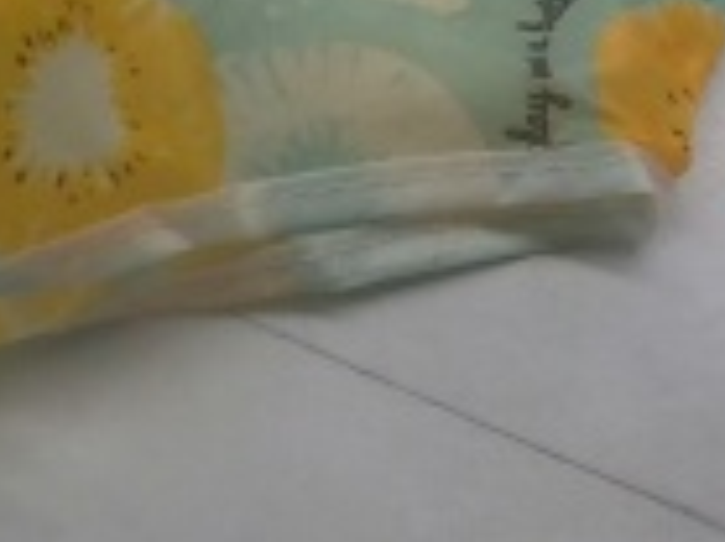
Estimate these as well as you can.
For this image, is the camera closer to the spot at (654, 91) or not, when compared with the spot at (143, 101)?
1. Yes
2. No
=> 2.
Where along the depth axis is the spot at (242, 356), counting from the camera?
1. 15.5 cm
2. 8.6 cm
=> 1.
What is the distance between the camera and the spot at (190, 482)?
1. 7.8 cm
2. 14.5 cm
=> 2.
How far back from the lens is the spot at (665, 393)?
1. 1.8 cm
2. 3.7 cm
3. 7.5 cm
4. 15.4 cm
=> 4.
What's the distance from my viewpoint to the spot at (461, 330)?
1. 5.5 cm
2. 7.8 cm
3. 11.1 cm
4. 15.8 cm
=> 4.
